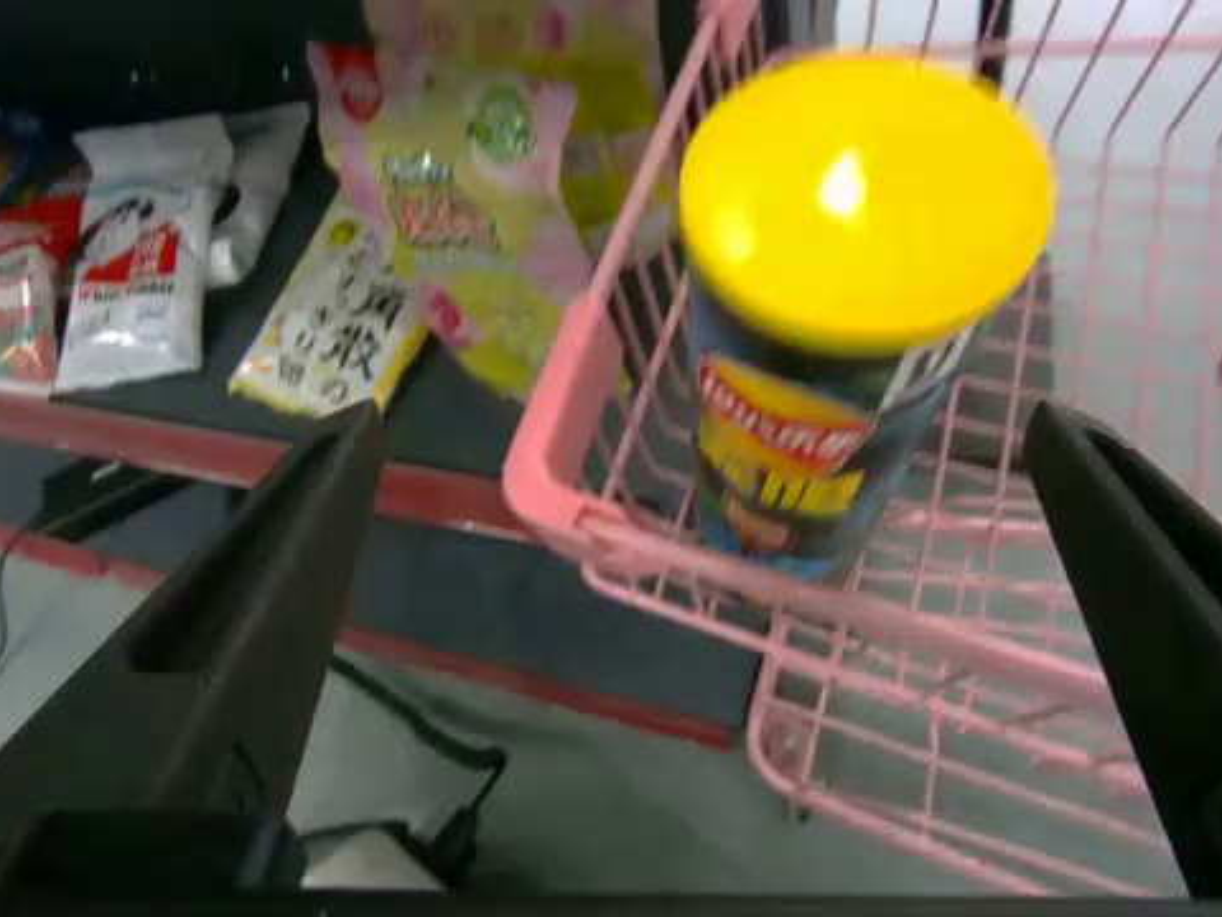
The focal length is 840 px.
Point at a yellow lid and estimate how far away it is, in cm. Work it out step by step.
Location: (869, 187)
Endpoints: (681, 205), (1052, 205)
Size in pixels = 1052 - 681 = 371 px
True size: about 6.7 cm
Distance from the camera = focal length * true size / size in pixels = 840 * 6.7 / 371 = 15.2 cm
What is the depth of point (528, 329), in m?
0.47
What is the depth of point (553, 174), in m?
0.37
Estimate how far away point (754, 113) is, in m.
0.17
